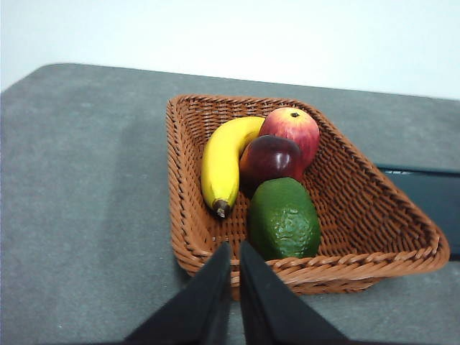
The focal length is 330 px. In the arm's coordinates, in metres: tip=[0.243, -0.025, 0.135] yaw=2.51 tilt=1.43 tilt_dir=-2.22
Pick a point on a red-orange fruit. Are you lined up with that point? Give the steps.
Red-orange fruit: pixel (291, 129)
Going straight down, the gripper lands: below the picture
Gap right in the picture: about 0.064 m
Gap up in the picture: about 0.239 m
Picture right, in the arm's axes = (cos(yaw), sin(yaw)) = (cos(2.51), sin(2.51)) = (-0.807, 0.590)
Picture up, in the arm's axes = (-sin(yaw), cos(yaw)) = (-0.590, -0.807)
Move = gap right * picture right + gap up * picture up = 0.064 * (-0.807, 0.590) + 0.239 * (-0.590, -0.807) = (-0.193, -0.155) m
Goal = tip + move = (0.243, -0.025) + (-0.193, -0.155) = (0.050, -0.180) m
Length of the move = sqrt((-0.193)^2 + (-0.155)^2) = 0.248 m
Lined up (within 0.02 m)? 0.248 >= 0.02, so no
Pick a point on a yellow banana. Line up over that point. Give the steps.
Yellow banana: pixel (223, 162)
Going straight down, the gripper lands: below the picture
Gap right in the picture: about -0.005 m
Gap up in the picture: about 0.195 m
Picture right, in the arm's axes = (cos(yaw), sin(yaw)) = (cos(2.51), sin(2.51)) = (-0.807, 0.590)
Picture up, in the arm's axes = (-sin(yaw), cos(yaw)) = (-0.590, -0.807)
Move = gap right * picture right + gap up * picture up = -0.005 * (-0.807, 0.590) + 0.195 * (-0.590, -0.807) = (-0.111, -0.160) m
Goal = tip + move = (0.243, -0.025) + (-0.111, -0.160) = (0.132, -0.185) m
Length of the move = sqrt((-0.111)^2 + (-0.160)^2) = 0.195 m
Lined up before the move (within 0.02 m)? 0.195 >= 0.02, so no
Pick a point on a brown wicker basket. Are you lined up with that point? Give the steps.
Brown wicker basket: pixel (359, 208)
Going straight down, the gripper lands: below the picture
Gap right in the picture: about 0.128 m
Gap up in the picture: about 0.163 m
Picture right, in the arm's axes = (cos(yaw), sin(yaw)) = (cos(2.51), sin(2.51)) = (-0.807, 0.590)
Picture up, in the arm's axes = (-sin(yaw), cos(yaw)) = (-0.590, -0.807)
Move = gap right * picture right + gap up * picture up = 0.128 * (-0.807, 0.590) + 0.163 * (-0.590, -0.807) = (-0.199, -0.056) m
Goal = tip + move = (0.243, -0.025) + (-0.199, -0.056) = (0.044, -0.081) m
Length of the move = sqrt((-0.199)^2 + (-0.056)^2) = 0.207 m
Lined up (within 0.02 m)? 0.207 >= 0.02, so no
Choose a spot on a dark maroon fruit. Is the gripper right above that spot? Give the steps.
Dark maroon fruit: pixel (271, 159)
Going straight down, the gripper lands: below the picture
Gap right in the picture: about 0.040 m
Gap up in the picture: about 0.188 m
Picture right, in the arm's axes = (cos(yaw), sin(yaw)) = (cos(2.51), sin(2.51)) = (-0.807, 0.590)
Picture up, in the arm's axes = (-sin(yaw), cos(yaw)) = (-0.590, -0.807)
Move = gap right * picture right + gap up * picture up = 0.040 * (-0.807, 0.590) + 0.188 * (-0.590, -0.807) = (-0.143, -0.128) m
Goal = tip + move = (0.243, -0.025) + (-0.143, -0.128) = (0.100, -0.153) m
Length of the move = sqrt((-0.143)^2 + (-0.128)^2) = 0.192 m
Lined up (within 0.02 m)? 0.192 >= 0.02, so no
